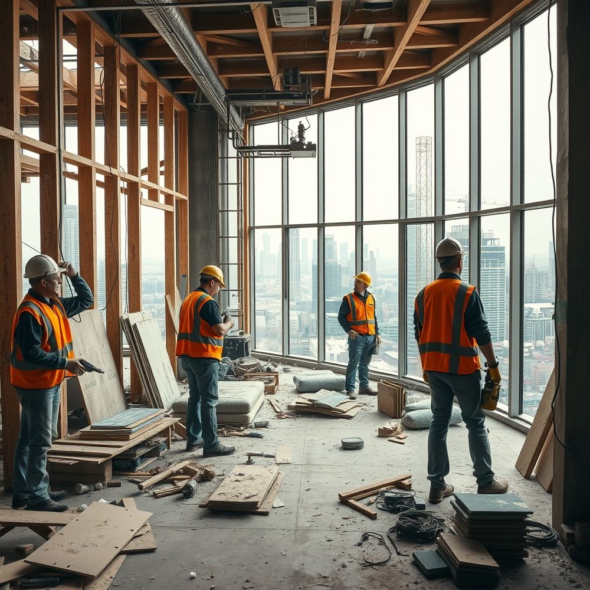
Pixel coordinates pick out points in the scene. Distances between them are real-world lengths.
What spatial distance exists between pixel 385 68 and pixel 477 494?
673 centimetres

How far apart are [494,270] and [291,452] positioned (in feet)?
11.3

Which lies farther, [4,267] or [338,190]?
[338,190]

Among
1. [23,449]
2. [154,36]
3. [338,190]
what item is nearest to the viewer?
[23,449]

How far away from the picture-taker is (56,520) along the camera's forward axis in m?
3.90

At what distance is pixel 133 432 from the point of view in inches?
211

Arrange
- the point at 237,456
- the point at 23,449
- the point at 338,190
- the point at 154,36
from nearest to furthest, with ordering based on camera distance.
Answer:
1. the point at 23,449
2. the point at 237,456
3. the point at 154,36
4. the point at 338,190

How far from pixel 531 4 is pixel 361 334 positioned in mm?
4791

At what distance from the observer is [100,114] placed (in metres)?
11.2

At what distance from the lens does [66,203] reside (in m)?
9.11

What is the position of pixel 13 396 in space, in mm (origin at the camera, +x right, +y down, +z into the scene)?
(-2458, 888, 4945)

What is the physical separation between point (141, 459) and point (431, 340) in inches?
121

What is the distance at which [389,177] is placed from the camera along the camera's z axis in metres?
9.23

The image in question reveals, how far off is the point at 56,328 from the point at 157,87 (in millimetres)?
5372

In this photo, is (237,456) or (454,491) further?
(237,456)

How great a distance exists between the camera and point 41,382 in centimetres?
435

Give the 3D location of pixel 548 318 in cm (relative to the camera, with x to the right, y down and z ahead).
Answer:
(275, 25, 613)

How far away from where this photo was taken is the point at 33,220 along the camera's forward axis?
8.39 m

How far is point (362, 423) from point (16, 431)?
3.95m

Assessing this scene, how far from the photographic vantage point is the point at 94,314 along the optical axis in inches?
255

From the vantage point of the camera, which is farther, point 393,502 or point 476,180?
point 476,180

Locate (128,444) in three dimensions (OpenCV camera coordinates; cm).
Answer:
(-153, 138, 521)

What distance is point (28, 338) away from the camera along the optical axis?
4262 mm
